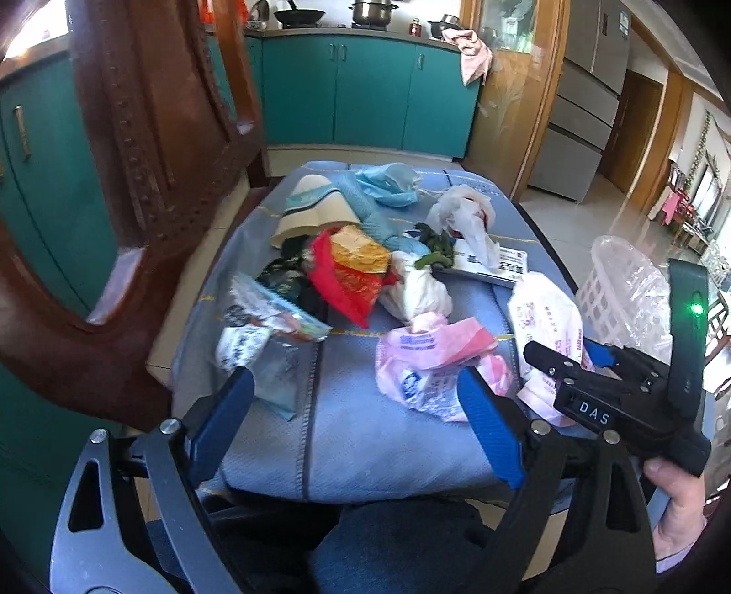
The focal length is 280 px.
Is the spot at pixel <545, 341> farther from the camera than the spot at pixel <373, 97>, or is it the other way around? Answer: That's the spot at pixel <373, 97>.
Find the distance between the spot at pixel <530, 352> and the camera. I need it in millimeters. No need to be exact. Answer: Looks like 176 millimetres.
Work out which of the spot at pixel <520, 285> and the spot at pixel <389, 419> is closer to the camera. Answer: The spot at pixel <389, 419>, I think.
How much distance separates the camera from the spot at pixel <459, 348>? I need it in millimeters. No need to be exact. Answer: I'd say 152 millimetres.
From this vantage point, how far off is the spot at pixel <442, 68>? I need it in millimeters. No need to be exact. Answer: About 1142 millimetres.
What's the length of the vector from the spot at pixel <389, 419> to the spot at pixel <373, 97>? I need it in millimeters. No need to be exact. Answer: My estimate is 1653 millimetres.
